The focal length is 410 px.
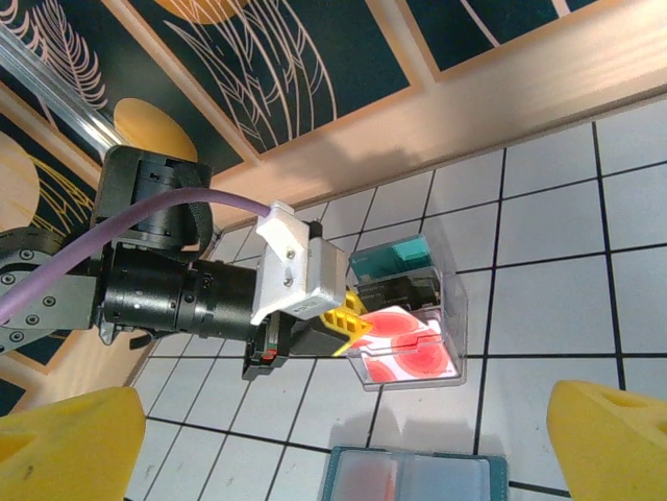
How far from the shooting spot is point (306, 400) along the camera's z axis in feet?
1.483

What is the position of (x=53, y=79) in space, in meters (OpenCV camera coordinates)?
(-0.508, -0.318, 0.741)

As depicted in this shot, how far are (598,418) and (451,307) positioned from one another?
0.317 m

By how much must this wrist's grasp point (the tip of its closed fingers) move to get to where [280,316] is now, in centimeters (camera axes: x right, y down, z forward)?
(-3.9, 0.9, 19.8)

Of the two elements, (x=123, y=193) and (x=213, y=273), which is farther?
(x=213, y=273)

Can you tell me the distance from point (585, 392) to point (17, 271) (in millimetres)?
271

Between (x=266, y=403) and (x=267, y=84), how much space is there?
0.456m

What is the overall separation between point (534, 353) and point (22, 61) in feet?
2.942

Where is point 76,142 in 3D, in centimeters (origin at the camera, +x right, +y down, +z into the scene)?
(-49.1, -21.5, 78.0)

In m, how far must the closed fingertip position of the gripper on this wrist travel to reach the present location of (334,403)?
0.355

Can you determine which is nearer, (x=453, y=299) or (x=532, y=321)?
(x=532, y=321)

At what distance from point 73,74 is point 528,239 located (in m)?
0.797

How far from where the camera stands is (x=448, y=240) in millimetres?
485

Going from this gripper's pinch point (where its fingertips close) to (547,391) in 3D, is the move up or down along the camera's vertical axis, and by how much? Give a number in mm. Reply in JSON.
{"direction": "down", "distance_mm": 71}

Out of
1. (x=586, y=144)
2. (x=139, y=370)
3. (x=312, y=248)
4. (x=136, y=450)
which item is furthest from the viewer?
(x=139, y=370)

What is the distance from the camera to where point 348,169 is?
69.9 cm

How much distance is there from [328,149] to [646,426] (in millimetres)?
647

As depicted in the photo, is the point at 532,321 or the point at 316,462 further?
the point at 316,462

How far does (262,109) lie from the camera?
662 millimetres

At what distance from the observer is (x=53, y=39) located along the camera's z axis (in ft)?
2.242

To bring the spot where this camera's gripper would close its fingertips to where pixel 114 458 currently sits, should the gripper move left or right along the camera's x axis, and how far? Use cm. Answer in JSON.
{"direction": "left", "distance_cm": 4.7}

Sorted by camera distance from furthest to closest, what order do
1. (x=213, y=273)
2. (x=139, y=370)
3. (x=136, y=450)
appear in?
(x=139, y=370), (x=213, y=273), (x=136, y=450)

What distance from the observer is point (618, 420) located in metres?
0.071

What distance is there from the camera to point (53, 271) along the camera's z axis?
14.9 cm

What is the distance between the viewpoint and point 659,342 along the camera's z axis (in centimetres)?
29.3

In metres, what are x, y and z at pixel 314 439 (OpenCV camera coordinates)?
(-0.019, 0.185, 0.411)

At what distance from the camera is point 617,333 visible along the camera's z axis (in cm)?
31.3
